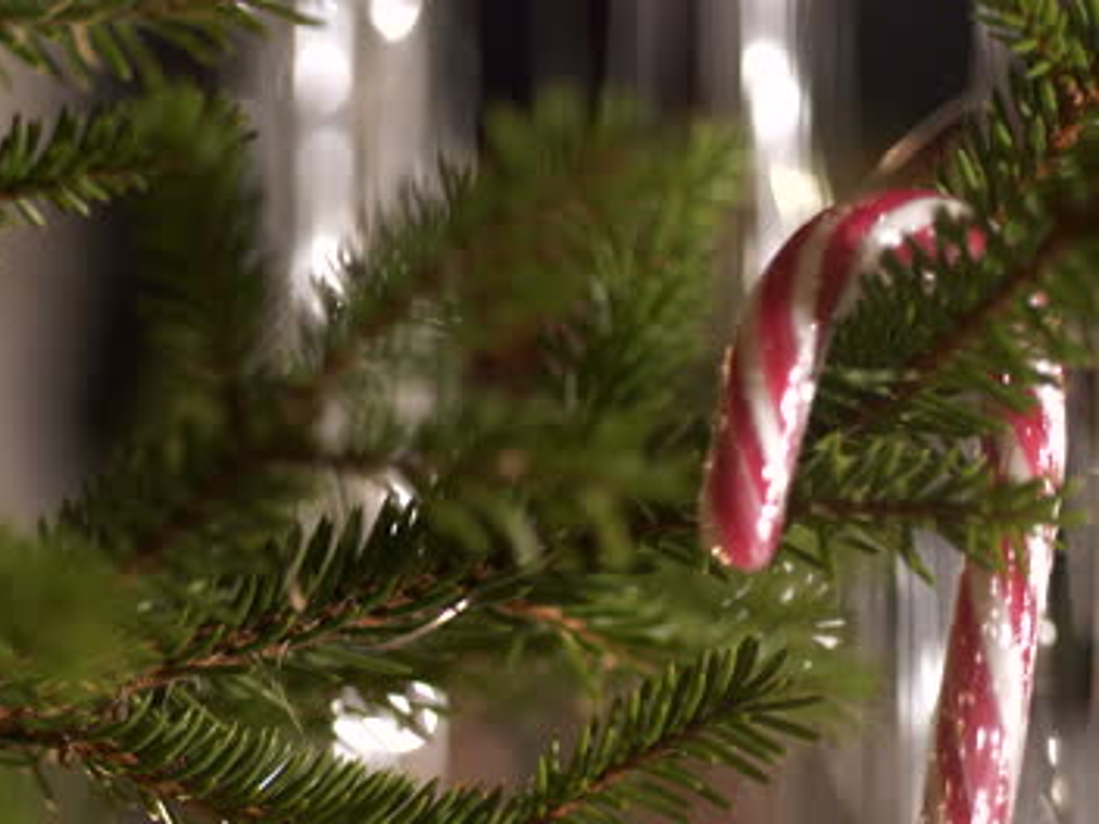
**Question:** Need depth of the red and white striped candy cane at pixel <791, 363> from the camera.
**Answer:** 29.4 cm.

